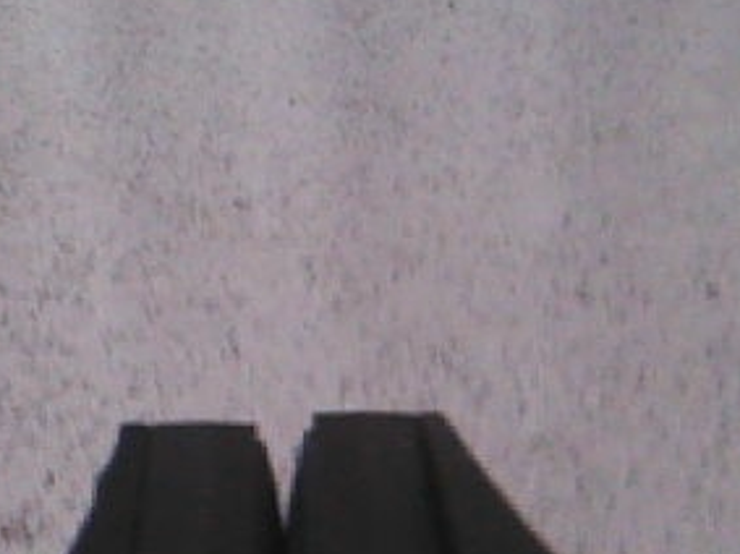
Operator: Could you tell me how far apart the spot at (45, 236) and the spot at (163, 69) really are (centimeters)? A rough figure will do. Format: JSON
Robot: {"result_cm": 12}
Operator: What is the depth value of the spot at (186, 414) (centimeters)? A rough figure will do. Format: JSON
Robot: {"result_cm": 28}
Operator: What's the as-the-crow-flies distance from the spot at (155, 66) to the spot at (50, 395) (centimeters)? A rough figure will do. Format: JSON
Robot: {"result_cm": 19}
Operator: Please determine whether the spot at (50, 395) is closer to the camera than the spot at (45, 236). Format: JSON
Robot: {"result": true}
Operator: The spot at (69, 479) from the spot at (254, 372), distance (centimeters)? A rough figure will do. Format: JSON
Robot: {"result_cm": 5}
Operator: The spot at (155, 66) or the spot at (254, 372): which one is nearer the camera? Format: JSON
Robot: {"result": "spot at (254, 372)"}
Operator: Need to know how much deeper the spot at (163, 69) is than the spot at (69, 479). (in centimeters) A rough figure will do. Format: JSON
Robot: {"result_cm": 18}
